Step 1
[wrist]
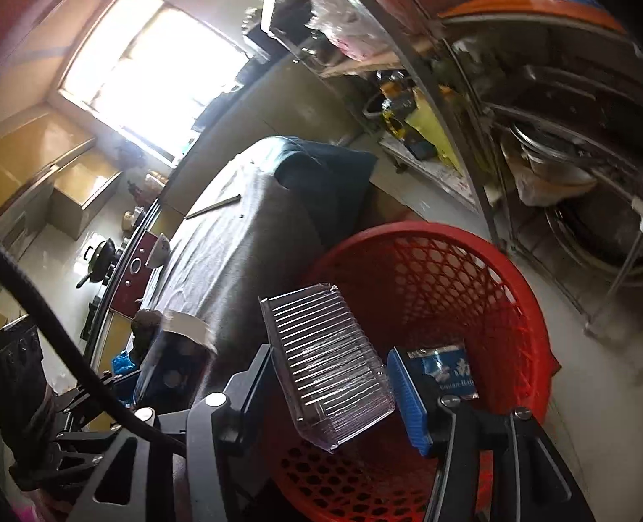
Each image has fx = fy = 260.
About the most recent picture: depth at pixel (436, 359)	212 mm.
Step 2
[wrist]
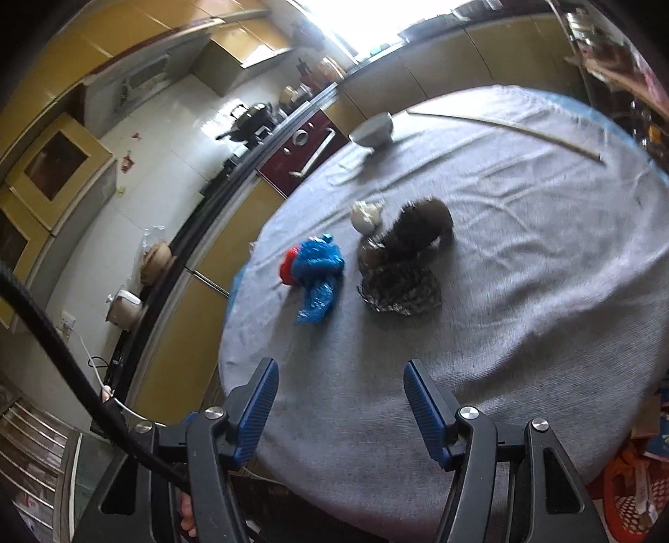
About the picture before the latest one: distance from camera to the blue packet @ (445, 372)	200 mm.
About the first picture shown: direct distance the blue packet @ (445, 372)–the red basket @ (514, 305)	107 mm.
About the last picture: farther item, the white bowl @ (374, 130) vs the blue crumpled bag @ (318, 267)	The white bowl.
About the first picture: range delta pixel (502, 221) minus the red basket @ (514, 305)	465 mm.
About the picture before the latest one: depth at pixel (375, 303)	258 mm.
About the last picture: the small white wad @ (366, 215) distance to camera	350 mm.
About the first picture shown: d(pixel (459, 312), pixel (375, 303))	86 mm.
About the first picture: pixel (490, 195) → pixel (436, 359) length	476 mm.
